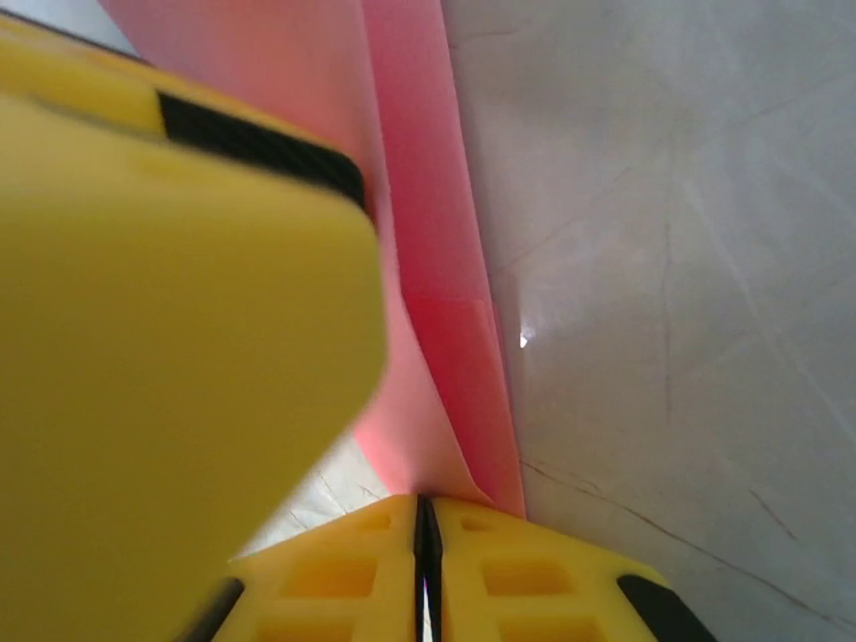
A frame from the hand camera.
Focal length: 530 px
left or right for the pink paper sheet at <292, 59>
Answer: left
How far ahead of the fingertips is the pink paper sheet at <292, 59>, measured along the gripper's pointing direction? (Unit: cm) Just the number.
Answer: 2.0
